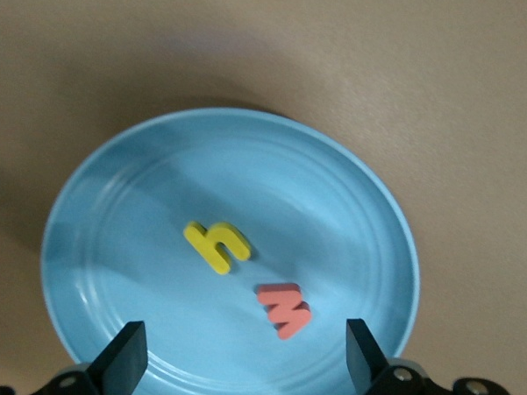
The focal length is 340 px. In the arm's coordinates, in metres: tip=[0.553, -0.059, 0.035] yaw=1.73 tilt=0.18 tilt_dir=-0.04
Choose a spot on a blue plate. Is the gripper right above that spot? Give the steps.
Blue plate: pixel (324, 226)
Where the gripper would land: (252, 286)
Error right in the image ~ 0.041 m
Error up in the image ~ 0.038 m
Image right, in the arm's axes = (cos(yaw), sin(yaw)) = (cos(1.73), sin(1.73)) = (-0.159, 0.987)
Image up, in the arm's axes = (-sin(yaw), cos(yaw)) = (-0.987, -0.159)
Move = error right * image right + error up * image up = 0.041 * (-0.159, 0.987) + 0.038 * (-0.987, -0.159) = (-0.044, 0.034) m
New position = tip + move = (0.553, -0.059) + (-0.044, 0.034) = (0.509, -0.025) m
Distance to move = sqrt((-0.044)**2 + 0.034**2) = 0.056 m
Lined up (within 0.02 m)? 0.056 >= 0.02, so no
